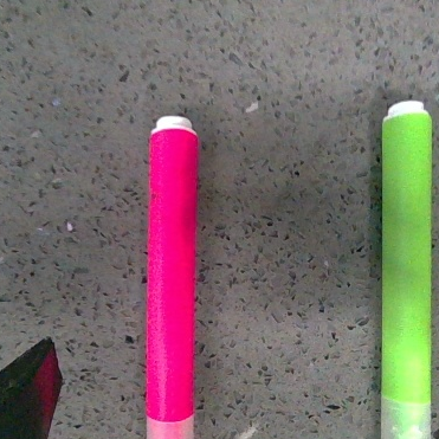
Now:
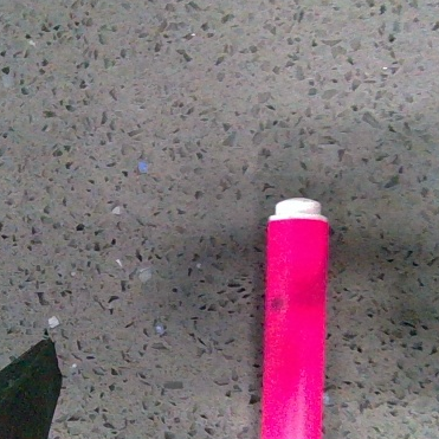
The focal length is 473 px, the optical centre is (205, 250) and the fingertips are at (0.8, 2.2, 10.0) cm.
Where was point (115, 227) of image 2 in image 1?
[34, 148]
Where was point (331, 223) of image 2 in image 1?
[204, 138]
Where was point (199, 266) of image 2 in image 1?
[100, 176]
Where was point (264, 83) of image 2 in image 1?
[151, 32]
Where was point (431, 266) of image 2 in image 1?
[283, 172]
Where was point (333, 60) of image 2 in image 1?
[205, 13]
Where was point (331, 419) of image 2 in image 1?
[207, 293]
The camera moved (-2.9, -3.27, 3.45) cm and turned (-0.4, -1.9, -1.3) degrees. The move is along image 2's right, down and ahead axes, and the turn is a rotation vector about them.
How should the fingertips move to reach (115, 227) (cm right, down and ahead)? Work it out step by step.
Match in image 1: (34, 148)
Lens distortion: small
Without the rotation = (34, 148) rotated by (0.4, 1.9, 1.3) degrees = (54, 142)
Shift in y = 142 − 227 = -85 px
Pixels from centre = 142 − 250 = -108 px
Depth = (focal length × move down − pixels from centre × move ahead) / shift = (473 × (-3.27) − (-108) × 3.45) / (-85) = (-1546.71 − (-372.6)) / (-85) = -1174.11 / (-85) = 13.8 cm
Right of the camera = (x − centre x) × depth / focal length = (115 − 205) × 13.8 / 473 = -2.6 cm
Down from the camera = (y − centre y) × depth / focal length = (227 − 250) × 13.8 / 473 = -0.7 cm
Offset = (right, down, depth) − fingertips = (-2.6, -0.7, 13.8) − (0.8, 2.2, 10.0) = (-3.4, -2.9, 3.8) cm
Between the fingers? no
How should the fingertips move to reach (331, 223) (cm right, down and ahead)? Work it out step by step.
Match in image 1: (204, 138)
Lens distortion: small
Without the rotation = (204, 138) rotated by (0.4, 1.9, 1.3) degrees = (222, 135)
Shift in x = 222 − 331 = -109 px
Pixels from centre = 222 − 205 = 17 px
Depth = (focal length × move right − pixels from centre × move ahead) / shift = (473 × (-2.9) − 17 × 3.45) / (-109) = (-1371.7 − 58.65) / (-109) = -1430.35 / (-109) = 13.1 cm
Right of the camera = (x − centre x) × depth / focal length = (331 − 205) × 13.1 / 473 = 3.5 cm
Down from the camera = (y − centre y) × depth / focal length = (223 − 250) × 13.1 / 473 = -0.7 cm
Offset = (right, down, depth) − fingertips = (3.5, -0.7, 13.1) − (0.8, 2.2, 10.0) = (2.7, -2.9, 3.1) cm
Between the fingers? no
